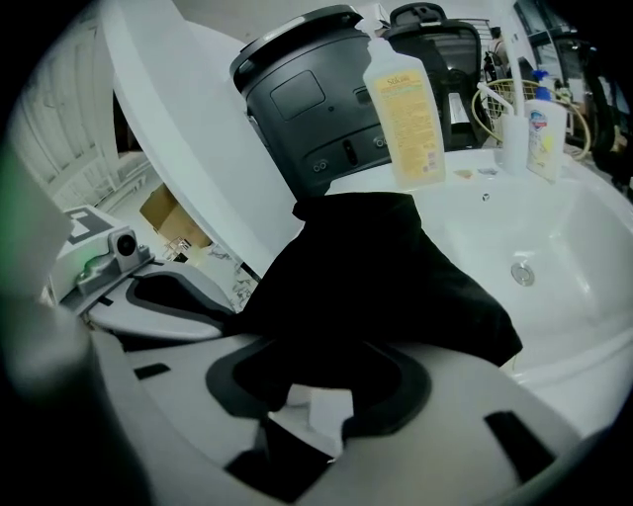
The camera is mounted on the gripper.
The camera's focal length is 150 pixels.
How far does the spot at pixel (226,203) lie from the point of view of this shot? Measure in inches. 13.5 in
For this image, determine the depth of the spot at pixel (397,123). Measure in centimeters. 17.5 cm
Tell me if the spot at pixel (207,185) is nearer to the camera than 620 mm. Yes
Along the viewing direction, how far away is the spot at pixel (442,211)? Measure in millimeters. 230 mm
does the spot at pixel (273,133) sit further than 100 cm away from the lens No
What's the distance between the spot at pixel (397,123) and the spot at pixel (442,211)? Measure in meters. 0.178 m
